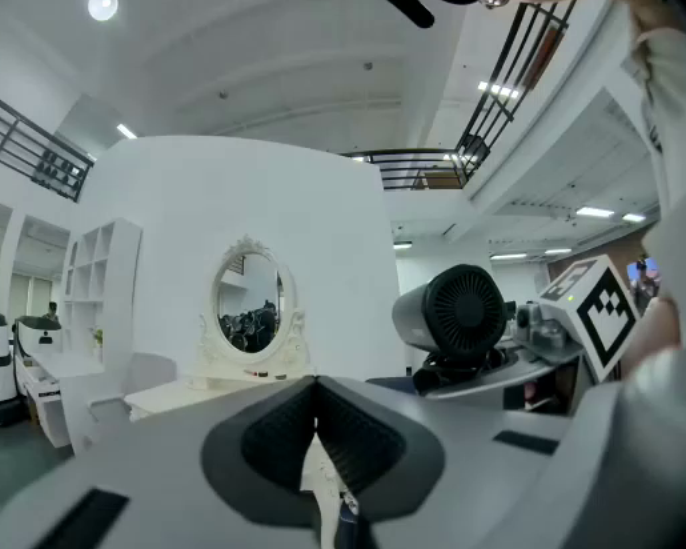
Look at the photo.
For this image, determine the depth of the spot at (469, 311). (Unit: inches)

It's roughly 5.6 in from the lens.

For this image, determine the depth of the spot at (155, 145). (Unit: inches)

It's roughly 54.5 in from the lens.

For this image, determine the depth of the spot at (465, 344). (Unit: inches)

It's roughly 5.4 in from the lens.

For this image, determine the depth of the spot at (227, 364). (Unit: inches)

It's roughly 36.5 in from the lens.

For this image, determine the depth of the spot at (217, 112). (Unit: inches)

It's roughly 135.2 in from the lens.

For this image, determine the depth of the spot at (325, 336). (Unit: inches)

It's roughly 38.4 in from the lens.

